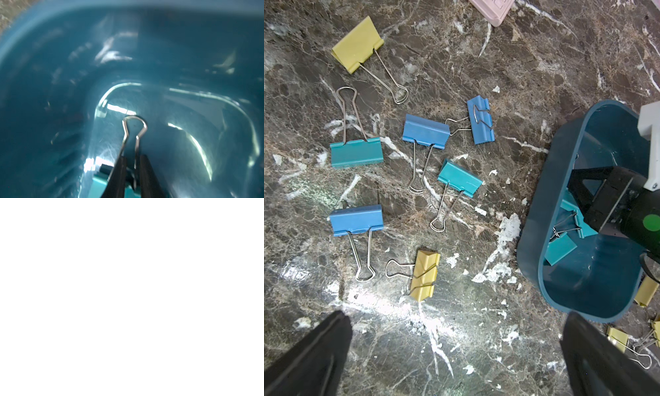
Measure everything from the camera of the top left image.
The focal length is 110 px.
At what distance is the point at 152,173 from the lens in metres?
0.072

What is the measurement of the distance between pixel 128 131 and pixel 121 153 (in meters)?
0.020

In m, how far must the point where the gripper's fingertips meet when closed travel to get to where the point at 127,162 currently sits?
0.005

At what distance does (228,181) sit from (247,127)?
0.136 feet

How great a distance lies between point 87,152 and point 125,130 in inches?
1.67

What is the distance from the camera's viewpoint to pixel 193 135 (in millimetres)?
90

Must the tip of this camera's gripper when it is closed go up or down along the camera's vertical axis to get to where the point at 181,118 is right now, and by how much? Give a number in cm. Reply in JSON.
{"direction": "up", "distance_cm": 3.6}

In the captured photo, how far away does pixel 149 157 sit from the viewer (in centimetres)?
9.6

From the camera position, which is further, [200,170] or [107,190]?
[200,170]

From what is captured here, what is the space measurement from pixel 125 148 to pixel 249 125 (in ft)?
0.319

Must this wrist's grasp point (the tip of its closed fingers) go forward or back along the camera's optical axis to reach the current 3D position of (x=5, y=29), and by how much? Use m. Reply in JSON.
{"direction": "forward", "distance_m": 0.021}

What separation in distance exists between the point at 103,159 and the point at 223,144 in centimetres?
10.1

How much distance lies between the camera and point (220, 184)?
0.289 ft

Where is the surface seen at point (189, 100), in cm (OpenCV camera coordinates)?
(4.5, 0.1, 8.9)

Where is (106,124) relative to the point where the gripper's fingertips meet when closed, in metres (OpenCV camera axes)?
(-0.023, -0.030, 0.004)

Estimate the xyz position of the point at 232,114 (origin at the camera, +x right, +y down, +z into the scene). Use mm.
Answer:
(77, 11, 85)

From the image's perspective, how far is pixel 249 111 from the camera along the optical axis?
0.083m

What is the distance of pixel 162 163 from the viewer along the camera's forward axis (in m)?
0.095

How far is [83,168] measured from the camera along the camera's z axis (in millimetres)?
104

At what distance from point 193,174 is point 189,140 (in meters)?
0.026

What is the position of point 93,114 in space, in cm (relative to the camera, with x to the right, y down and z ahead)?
(-3.4, 1.3, 10.0)

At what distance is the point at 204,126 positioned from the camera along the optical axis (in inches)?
3.49

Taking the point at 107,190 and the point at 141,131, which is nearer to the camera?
the point at 107,190

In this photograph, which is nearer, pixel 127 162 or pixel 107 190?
pixel 107 190

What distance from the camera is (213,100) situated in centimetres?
8.6
